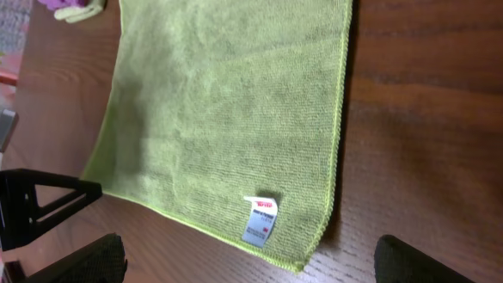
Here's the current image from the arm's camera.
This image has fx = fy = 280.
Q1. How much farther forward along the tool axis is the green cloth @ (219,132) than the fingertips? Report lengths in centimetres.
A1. 14.0 centimetres.

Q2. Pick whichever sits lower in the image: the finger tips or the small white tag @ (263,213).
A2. The finger tips.

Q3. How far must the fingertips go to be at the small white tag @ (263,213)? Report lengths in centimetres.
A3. 9.5 centimetres.

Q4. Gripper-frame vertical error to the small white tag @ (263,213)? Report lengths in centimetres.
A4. Down: 4.4 centimetres.

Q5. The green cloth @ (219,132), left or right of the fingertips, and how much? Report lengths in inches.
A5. Left: 0.9 inches.

